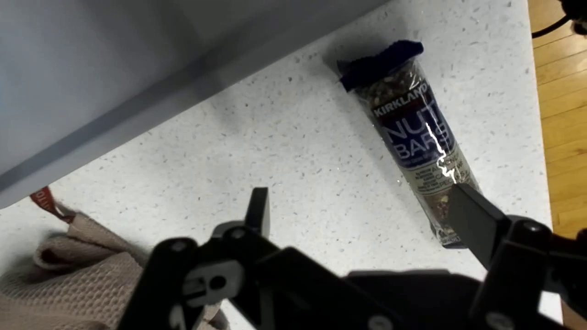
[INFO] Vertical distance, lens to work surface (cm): 19.5
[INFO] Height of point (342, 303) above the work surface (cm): 14.4
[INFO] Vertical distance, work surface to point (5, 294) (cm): 4.2
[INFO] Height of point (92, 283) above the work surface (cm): 3.7
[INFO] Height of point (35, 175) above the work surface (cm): 1.8
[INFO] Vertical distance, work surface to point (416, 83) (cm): 1.7
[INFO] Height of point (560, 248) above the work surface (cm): 10.9
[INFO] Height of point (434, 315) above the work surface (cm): 14.2
